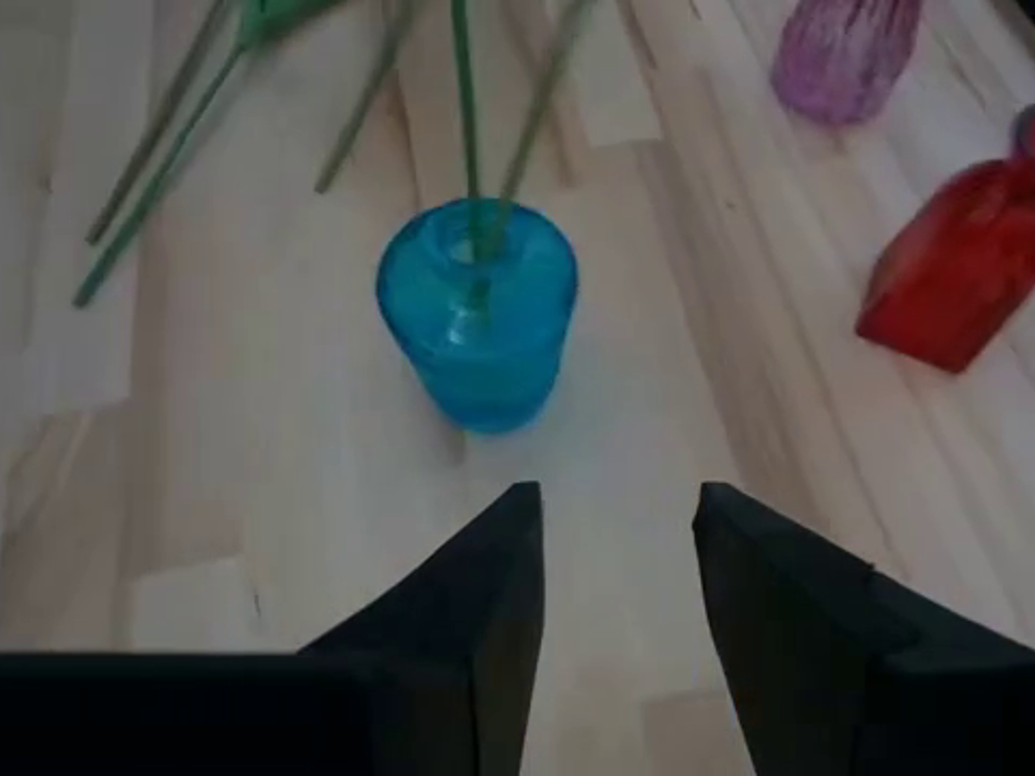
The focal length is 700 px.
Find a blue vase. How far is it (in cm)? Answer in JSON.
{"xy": [475, 313], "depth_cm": 23.3}
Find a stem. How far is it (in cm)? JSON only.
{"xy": [154, 190], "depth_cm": 34.7}
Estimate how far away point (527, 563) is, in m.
0.083
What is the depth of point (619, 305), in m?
0.324
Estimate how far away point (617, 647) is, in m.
0.259
